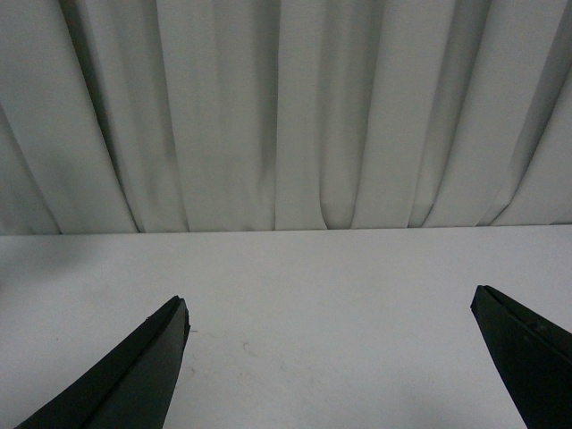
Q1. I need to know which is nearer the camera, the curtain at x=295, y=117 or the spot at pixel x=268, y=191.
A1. For the curtain at x=295, y=117 versus the spot at pixel x=268, y=191, closer to the camera is the curtain at x=295, y=117.

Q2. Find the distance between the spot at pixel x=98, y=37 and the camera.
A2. The depth at the spot at pixel x=98, y=37 is 42.8 cm.

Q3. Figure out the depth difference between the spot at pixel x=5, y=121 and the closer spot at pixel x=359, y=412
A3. Along the optical axis, the spot at pixel x=5, y=121 is offset behind the spot at pixel x=359, y=412 by 15.9 cm.

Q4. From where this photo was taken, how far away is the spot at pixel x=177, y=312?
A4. The z-distance from the camera to the spot at pixel x=177, y=312 is 9.4 cm.

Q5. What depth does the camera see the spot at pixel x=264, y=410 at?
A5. The depth at the spot at pixel x=264, y=410 is 34.5 cm.

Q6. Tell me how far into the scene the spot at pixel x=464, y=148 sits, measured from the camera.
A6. The estimated depth of the spot at pixel x=464, y=148 from the camera is 51.1 cm.

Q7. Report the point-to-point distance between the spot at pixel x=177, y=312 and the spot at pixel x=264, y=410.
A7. distance from the spot at pixel x=177, y=312 to the spot at pixel x=264, y=410 is roughly 29.9 cm

